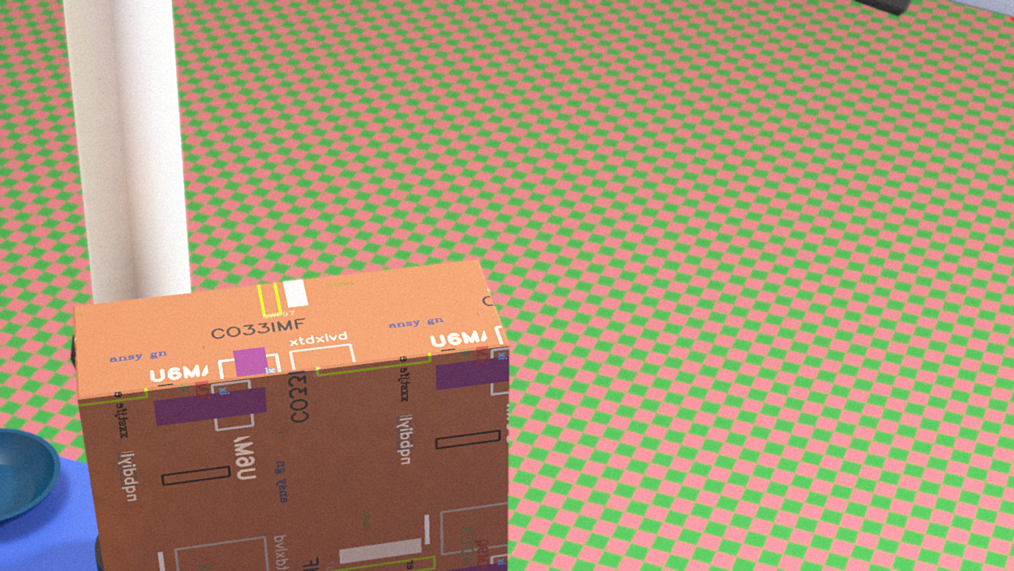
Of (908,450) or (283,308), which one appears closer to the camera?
(283,308)

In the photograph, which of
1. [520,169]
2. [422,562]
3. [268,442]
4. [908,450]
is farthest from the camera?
[520,169]

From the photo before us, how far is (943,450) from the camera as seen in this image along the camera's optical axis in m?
2.086

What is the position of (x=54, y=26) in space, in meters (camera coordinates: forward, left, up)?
(2.920, 0.702, 0.401)

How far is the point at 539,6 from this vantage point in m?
2.986

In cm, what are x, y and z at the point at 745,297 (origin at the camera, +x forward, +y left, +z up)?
(232.7, -29.5, -1.5)

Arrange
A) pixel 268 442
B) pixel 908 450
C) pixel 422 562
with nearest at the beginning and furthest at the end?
pixel 268 442, pixel 422 562, pixel 908 450

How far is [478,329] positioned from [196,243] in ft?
5.628

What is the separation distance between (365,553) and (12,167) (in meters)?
1.908

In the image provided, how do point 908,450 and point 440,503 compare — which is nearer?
point 440,503

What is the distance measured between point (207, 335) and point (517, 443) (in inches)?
53.59

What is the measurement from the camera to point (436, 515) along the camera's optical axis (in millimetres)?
784

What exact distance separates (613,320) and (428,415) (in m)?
1.540

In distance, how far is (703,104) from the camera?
2729 mm

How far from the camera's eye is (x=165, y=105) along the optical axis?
771 millimetres

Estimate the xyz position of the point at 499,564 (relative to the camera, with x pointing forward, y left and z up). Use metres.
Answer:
(0.807, 0.003, -0.119)

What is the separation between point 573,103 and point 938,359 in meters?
0.741

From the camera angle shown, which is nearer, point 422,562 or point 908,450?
point 422,562

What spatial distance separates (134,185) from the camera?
78.1cm

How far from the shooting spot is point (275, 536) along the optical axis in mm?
771

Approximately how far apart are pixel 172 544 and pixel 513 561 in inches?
47.07

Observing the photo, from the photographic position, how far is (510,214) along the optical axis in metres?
2.481

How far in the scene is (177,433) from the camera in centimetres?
73.1
